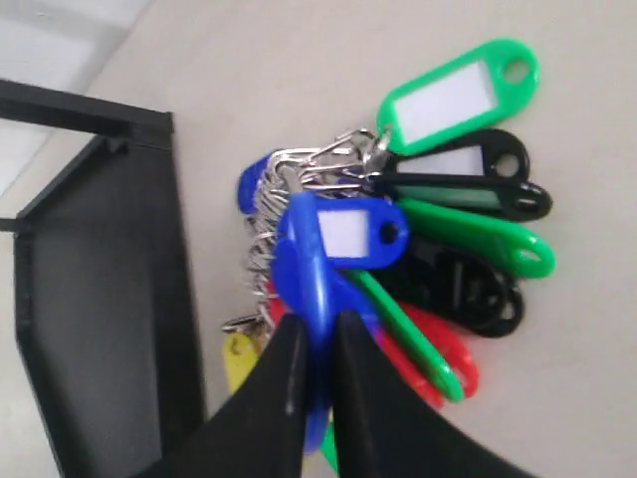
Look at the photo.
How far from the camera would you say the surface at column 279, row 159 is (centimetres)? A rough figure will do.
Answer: 20 centimetres.
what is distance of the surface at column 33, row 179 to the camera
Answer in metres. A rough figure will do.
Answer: 0.48 metres.
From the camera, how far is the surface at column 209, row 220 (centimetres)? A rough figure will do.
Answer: 25 centimetres.
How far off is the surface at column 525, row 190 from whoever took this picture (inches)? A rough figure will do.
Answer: 5 inches.
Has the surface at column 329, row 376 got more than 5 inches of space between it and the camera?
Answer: Nope.
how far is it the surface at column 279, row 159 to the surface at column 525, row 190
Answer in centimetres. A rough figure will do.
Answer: 10 centimetres.
